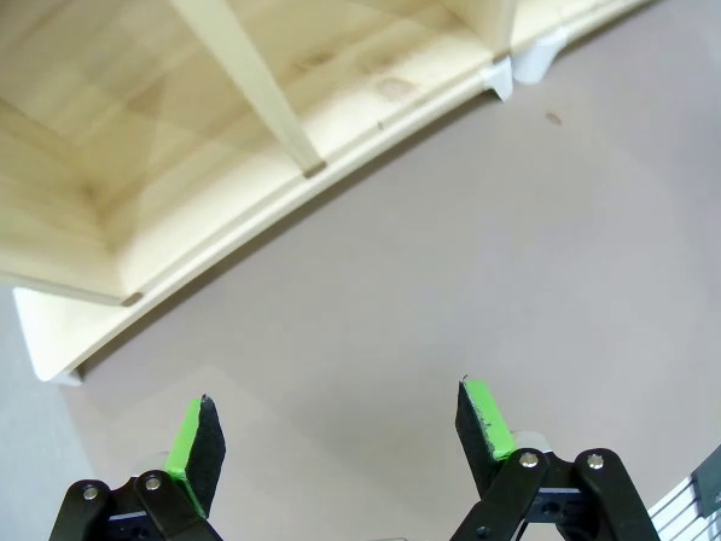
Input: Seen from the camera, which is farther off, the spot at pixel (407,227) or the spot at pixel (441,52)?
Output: Of the spot at pixel (407,227) and the spot at pixel (441,52), the one farther from the camera is the spot at pixel (407,227).
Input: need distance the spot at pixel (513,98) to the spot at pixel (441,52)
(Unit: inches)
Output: The segment joining the spot at pixel (513,98) and the spot at pixel (441,52) has a length of 3.9 inches.
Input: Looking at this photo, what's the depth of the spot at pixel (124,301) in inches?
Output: The depth of the spot at pixel (124,301) is 13.3 inches.
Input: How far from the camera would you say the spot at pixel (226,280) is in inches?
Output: The scene depth at the spot at pixel (226,280) is 15.5 inches.
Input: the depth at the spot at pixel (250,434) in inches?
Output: The distance between the lens and the spot at pixel (250,434) is 14.6 inches.
